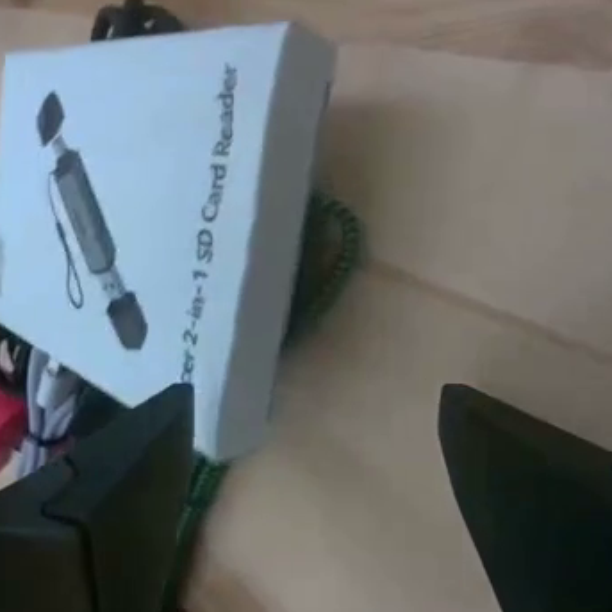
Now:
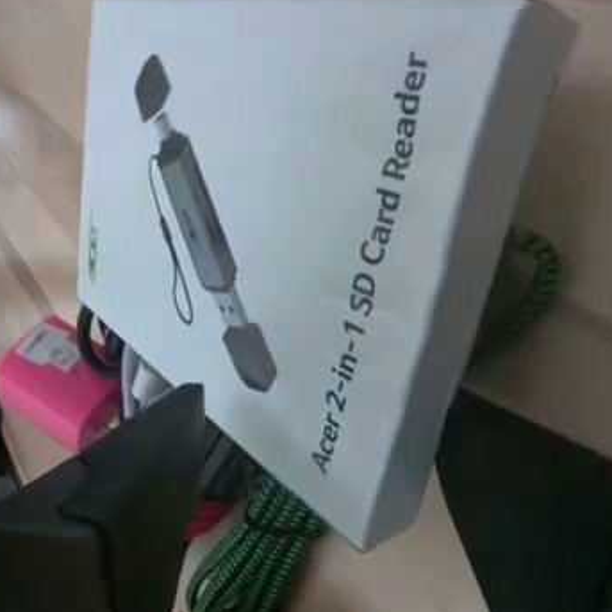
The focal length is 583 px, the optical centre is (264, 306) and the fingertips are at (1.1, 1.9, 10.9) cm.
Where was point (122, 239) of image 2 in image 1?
[26, 250]
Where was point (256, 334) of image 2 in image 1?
[131, 301]
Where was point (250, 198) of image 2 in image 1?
[124, 191]
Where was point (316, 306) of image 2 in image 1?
[173, 264]
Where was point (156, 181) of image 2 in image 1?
[53, 192]
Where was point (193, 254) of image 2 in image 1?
[82, 245]
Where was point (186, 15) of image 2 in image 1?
[76, 60]
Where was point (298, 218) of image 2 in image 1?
[158, 199]
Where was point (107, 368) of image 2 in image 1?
[14, 388]
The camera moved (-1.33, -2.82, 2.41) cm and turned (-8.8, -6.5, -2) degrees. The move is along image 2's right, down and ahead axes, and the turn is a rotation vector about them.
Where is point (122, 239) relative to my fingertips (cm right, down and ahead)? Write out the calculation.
Match in image 1: (26, 250)
Lens distortion: small
Without the rotation = (26, 250) rotated by (8.8, 6.5, 2) degrees = (98, 154)
Disparity in y = 154 - 239 = -85 px
Pixels from centre = 154 - 306 = -152 px
Depth = (focal length × move down - pixels from centre × move ahead) / disparity = (583 × (-2.82) - (-152) × 2.41) / (-85) = (-1644.06 - (-366.32)) / (-85) = -1277.74 / (-85) = 15.0 cm
Right of the camera = (x - centre x) × depth / focal length = (122 - 264) × 15.0 / 583 = -3.7 cm
Down from the camera = (y - centre y) × depth / focal length = (239 - 306) × 15.0 / 583 = -1.7 cm
Offset = (right, down, depth) - fingertips = (-3.7, -1.7, 15.0) - (1.1, 1.9, 10.9) = (-4.8, -3.6, 4.1) cm
Would closing now pinch that exact spot? no
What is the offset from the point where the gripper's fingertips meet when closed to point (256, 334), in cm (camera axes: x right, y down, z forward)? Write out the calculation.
Match in image 1: (131, 301)
Lens distortion: small
Without the rotation = (131, 301) rotated by (8.8, 6.5, 2) degrees = (200, 208)
Disparity in y = 208 - 334 = -126 px
Pixels from centre = 208 - 306 = -98 px
Depth = (focal length × move down - pixels from centre × move ahead) / disparity = (583 × (-2.82) - (-98) × 2.41) / (-126) = (-1644.06 - (-236.18)) / (-126) = -1407.88 / (-126) = 11.2 cm
Right of the camera = (x - centre x) × depth / focal length = (256 - 264) × 11.2 / 583 = -0.2 cm
Down from the camera = (y - centre y) × depth / focal length = (334 - 306) × 11.2 / 583 = 0.5 cm
Offset = (right, down, depth) - fingertips = (-0.2, 0.5, 11.2) - (1.1, 1.9, 10.9) = (-1.3, -1.4, 0.3) cm
Would closing now pinch that exact spot? maybe
